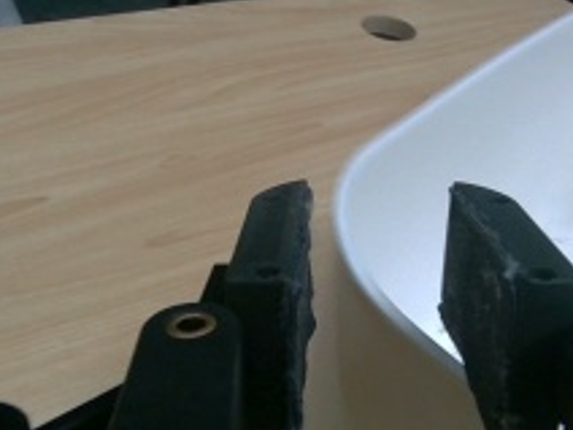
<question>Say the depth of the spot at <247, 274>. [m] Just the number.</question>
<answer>0.074</answer>
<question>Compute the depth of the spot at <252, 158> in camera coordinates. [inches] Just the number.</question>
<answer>14.2</answer>
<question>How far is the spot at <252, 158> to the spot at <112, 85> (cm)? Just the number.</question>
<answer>11.9</answer>
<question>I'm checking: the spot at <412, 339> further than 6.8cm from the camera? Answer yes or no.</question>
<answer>yes</answer>
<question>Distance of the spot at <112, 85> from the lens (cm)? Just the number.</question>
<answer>40.5</answer>
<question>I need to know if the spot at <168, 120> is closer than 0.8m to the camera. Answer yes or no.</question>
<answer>yes</answer>
